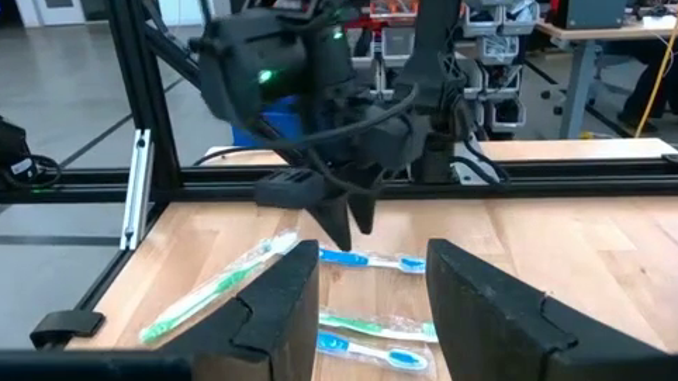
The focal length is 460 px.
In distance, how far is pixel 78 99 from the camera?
141.29 inches

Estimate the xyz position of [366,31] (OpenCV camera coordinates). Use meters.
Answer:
(0.127, -0.742, 2.107)

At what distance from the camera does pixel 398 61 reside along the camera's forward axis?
2.103 metres

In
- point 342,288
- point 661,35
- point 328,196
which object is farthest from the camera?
point 661,35

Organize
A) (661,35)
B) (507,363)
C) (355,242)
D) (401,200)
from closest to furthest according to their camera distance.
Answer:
(507,363) < (355,242) < (401,200) < (661,35)

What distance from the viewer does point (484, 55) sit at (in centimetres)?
205.7

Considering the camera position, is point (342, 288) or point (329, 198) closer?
point (329, 198)

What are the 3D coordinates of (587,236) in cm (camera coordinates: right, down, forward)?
(27.7, 5.2, 51.3)

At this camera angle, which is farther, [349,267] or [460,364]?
[349,267]

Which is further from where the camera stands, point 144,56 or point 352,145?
point 144,56

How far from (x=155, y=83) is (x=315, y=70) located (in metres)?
0.286

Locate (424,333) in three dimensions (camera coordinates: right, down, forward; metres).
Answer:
(0.073, 0.124, 0.397)

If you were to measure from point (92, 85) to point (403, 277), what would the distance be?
4244 mm

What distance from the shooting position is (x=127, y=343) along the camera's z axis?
0.400 meters

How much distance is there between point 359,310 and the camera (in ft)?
1.402

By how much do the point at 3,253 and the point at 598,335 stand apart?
7.901 ft

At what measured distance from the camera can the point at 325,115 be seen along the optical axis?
14.33 inches

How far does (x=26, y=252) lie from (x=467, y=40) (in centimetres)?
218.5

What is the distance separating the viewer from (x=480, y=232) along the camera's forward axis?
1.736 feet

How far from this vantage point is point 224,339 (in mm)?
60

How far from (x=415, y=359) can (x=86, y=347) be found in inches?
11.26

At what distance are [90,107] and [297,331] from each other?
391.3 centimetres

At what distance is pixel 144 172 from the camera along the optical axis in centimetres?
55.3
